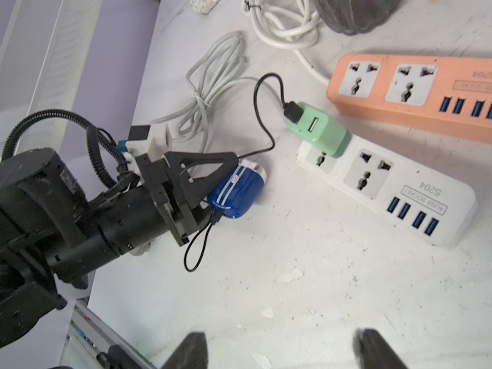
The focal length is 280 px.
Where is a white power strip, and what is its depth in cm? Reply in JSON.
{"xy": [424, 201], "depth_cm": 21.4}
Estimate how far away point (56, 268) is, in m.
0.269
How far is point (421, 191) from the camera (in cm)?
21.7
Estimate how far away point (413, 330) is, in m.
0.227
